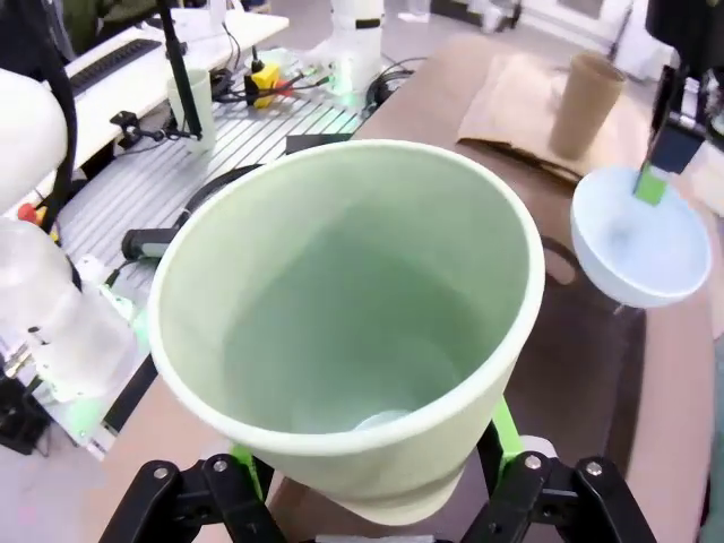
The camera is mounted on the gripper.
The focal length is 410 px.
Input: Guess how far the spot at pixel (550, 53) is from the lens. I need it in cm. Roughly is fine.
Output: 293
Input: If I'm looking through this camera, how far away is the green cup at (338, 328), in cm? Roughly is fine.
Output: 16
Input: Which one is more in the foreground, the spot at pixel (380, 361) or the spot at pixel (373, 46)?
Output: spot at pixel (380, 361)
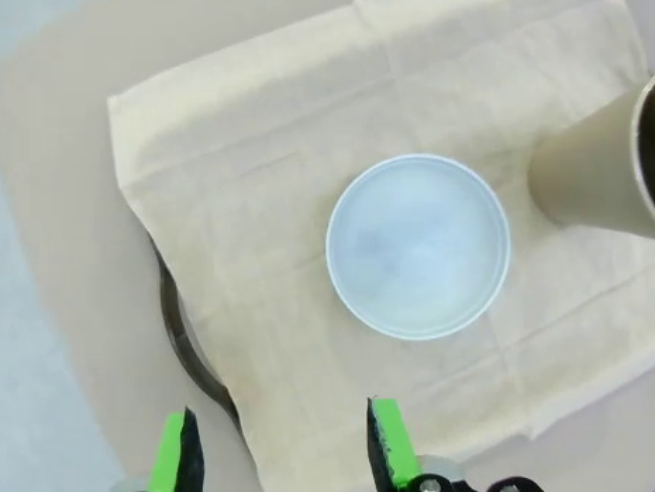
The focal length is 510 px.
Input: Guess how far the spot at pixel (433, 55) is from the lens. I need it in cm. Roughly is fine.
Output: 35
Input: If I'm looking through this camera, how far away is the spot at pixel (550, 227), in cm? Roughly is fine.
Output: 36
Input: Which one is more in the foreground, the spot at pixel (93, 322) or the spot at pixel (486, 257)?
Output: spot at pixel (486, 257)
